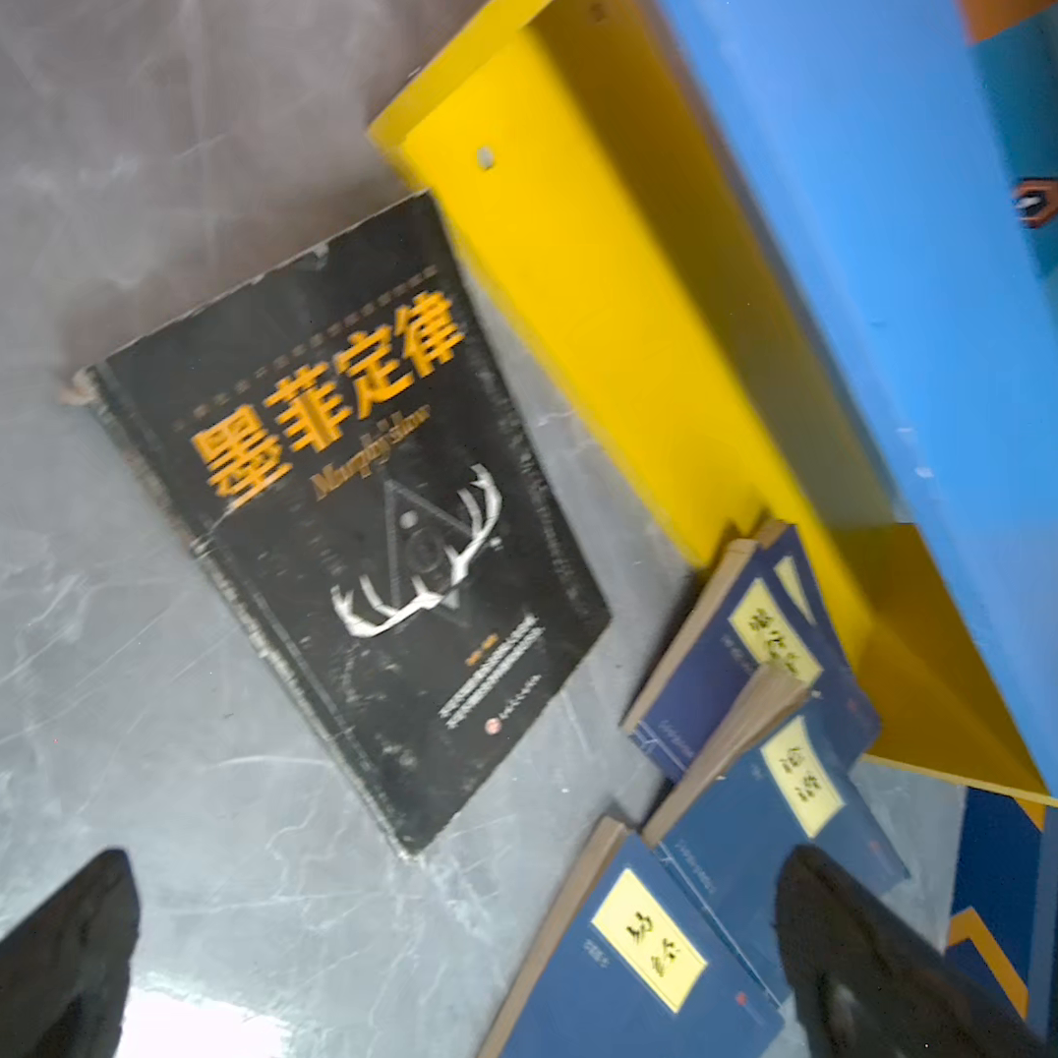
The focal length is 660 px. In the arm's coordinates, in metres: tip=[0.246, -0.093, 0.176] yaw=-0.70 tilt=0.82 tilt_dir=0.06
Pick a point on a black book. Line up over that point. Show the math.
Black book: at (311, 416)
Going straight down, the gripper lands at: (152, 695)
Offset right in the picture ≈ 0.048 m
Offset up in the picture ≈ 0.092 m
Picture right, in the arm's axes = (cos(yaw), sin(yaw)) = (cos(-0.70), sin(-0.70)) = (0.765, -0.644)
Picture up, in the arm's axes = (-sin(yaw), cos(yaw)) = (0.644, 0.765)
Move = offset right * picture right + offset up * picture up = 0.048 * (0.765, -0.644) + 0.092 * (0.644, 0.765) = (0.096, 0.039) m
New position = tip + move = (0.246, -0.093) + (0.096, 0.039) = (0.342, -0.054) m
Distance to move = sqrt(0.096^2 + 0.039^2) = 0.104 m
Lined up already (within 0.02 m)? 0.104 >= 0.02, so no
